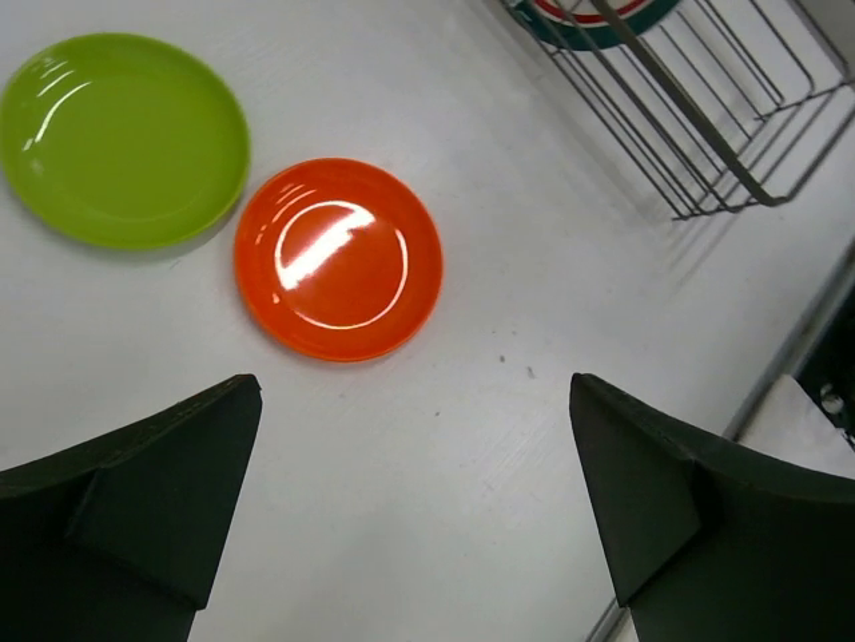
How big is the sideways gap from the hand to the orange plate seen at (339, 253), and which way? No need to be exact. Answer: Left 6 cm.
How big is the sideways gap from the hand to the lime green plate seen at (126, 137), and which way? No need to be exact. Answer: Left 20 cm.
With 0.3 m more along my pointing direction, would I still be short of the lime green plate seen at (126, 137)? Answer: No.
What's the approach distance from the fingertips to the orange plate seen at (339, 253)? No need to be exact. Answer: 20 cm.
